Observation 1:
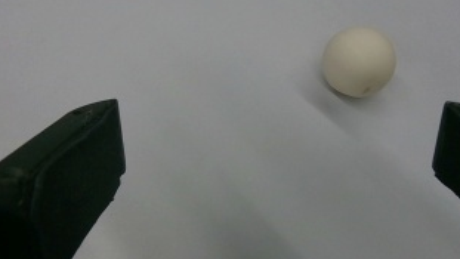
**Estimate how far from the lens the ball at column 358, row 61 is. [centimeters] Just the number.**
17

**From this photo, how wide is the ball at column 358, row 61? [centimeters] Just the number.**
4

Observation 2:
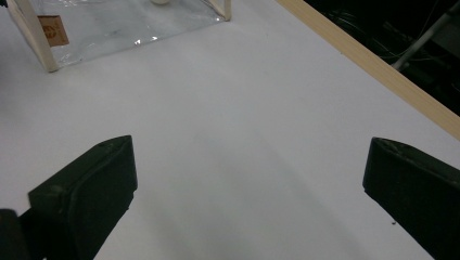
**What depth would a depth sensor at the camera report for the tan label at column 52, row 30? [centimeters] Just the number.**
23

